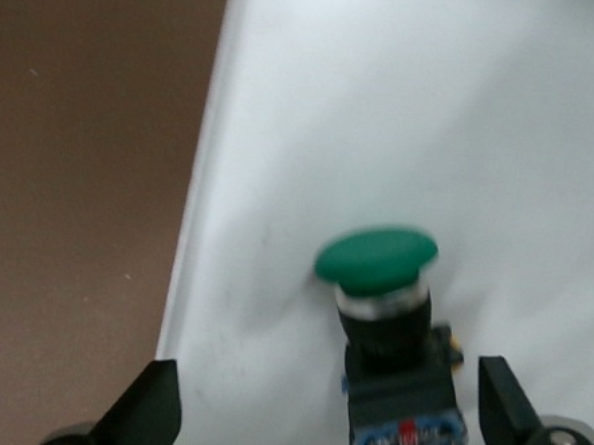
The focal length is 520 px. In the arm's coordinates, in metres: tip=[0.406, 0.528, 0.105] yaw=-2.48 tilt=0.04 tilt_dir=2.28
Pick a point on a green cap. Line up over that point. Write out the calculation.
Green cap: at (378, 260)
Going straight down, the gripper lands at: (335, 303)
Gap right in the picture ≈ 0.018 m
Gap up in the picture ≈ 0.019 m
Picture right, in the arm's axes = (cos(yaw), sin(yaw)) = (cos(-2.48), sin(-2.48)) = (-0.789, -0.614)
Picture up, in the arm's axes = (-sin(yaw), cos(yaw)) = (0.614, -0.789)
Move = gap right × picture right + gap up × picture up = 0.018 × (-0.789, -0.614) + 0.019 × (0.614, -0.789) = (-0.003, -0.026) m
New position = tip + move = (0.406, 0.528) + (-0.003, -0.026) = (0.403, 0.502) m
Length of the move = √((-0.003)² + (-0.026)²) = 0.026 m
Lined up before the move (within 0.02 m)? 0.026 ≥ 0.02, so no
